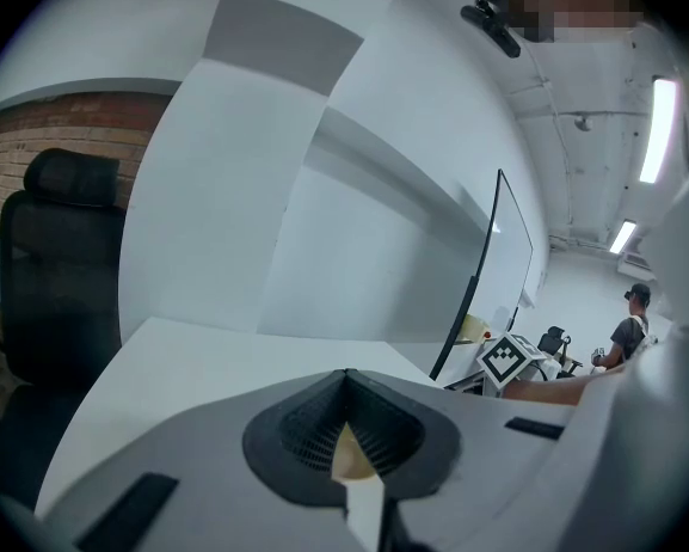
what is distance of the point at (210, 160) to the camera
The photo places the point at (210, 160) at a depth of 33cm.
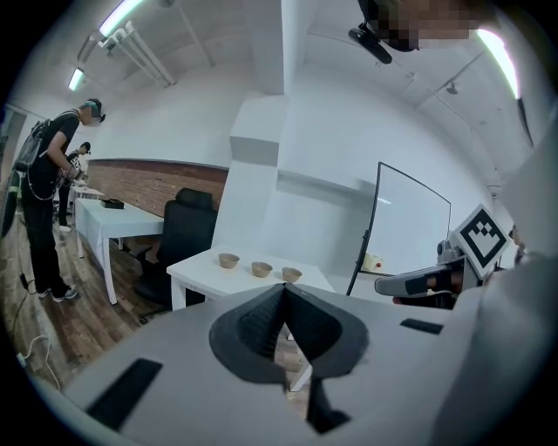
what is distance of the black office chair seen at (185, 228) to the camera
The photo places the black office chair seen at (185, 228) at a depth of 100cm.
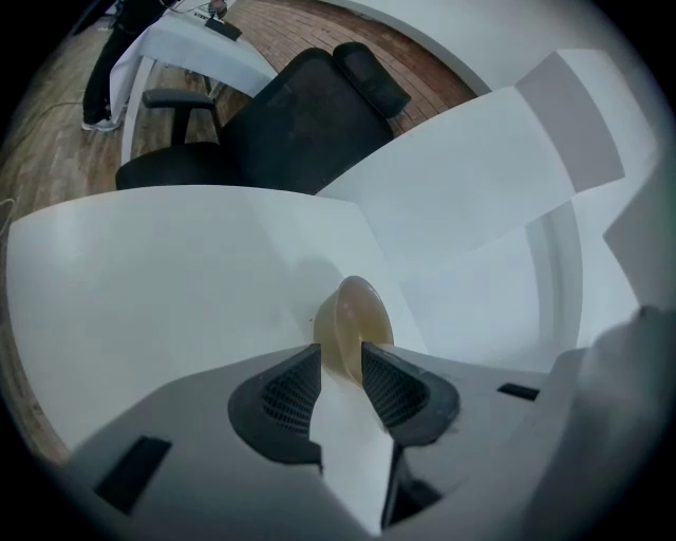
what is distance of the point at (292, 219) to the camera
The photo places the point at (292, 219) at a depth of 20cm.
